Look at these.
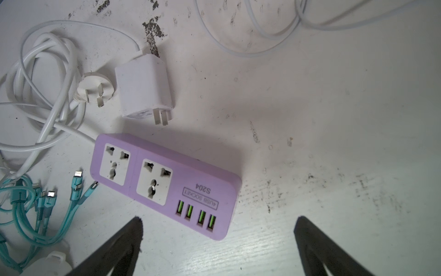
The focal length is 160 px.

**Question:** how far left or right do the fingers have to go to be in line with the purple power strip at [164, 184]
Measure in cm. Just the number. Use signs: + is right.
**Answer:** -5.0

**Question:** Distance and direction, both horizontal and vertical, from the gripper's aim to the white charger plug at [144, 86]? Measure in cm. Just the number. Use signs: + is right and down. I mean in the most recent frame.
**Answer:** [-7.3, -6.0]

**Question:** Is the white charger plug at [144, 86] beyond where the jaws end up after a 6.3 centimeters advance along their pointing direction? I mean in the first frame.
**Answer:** Yes

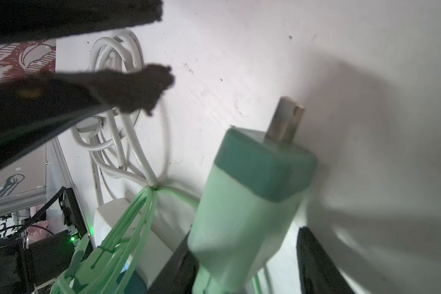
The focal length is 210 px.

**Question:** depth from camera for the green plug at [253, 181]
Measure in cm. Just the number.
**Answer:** 6.4

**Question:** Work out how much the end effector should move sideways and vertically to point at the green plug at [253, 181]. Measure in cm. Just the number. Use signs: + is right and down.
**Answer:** [0.2, -4.3]

